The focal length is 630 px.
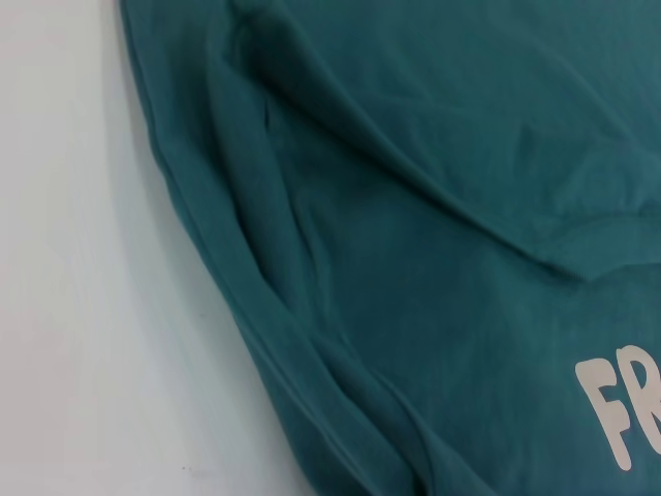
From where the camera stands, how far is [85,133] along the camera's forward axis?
205mm

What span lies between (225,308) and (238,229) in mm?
28

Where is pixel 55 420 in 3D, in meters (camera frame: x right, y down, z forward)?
(-0.072, 0.045, 0.170)

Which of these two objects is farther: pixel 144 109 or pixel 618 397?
pixel 618 397

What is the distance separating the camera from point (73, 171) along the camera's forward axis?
0.651 ft

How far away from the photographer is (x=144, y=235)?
0.665ft

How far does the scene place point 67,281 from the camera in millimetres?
185

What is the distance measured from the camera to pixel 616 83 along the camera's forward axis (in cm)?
41.0

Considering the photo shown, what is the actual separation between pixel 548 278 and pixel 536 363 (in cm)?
4.5

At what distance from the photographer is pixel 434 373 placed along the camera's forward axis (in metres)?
0.237

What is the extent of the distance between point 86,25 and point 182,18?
36mm

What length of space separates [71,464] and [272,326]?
7.1 centimetres

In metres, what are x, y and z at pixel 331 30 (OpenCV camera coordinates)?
(0.003, -0.100, 0.286)

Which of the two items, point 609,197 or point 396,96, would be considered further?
point 609,197

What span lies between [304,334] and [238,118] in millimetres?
83

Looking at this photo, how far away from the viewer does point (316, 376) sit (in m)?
0.205

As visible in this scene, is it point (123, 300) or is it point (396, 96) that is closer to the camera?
point (123, 300)

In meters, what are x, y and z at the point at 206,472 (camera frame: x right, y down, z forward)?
(-0.034, 0.064, 0.185)

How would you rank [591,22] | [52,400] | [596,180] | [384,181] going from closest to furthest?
[52,400] < [384,181] < [596,180] < [591,22]

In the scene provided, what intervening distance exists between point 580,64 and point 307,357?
0.958 feet

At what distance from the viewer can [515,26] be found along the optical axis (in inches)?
14.64

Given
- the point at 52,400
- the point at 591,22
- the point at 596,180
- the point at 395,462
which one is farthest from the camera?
the point at 591,22

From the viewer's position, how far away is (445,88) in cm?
31.3
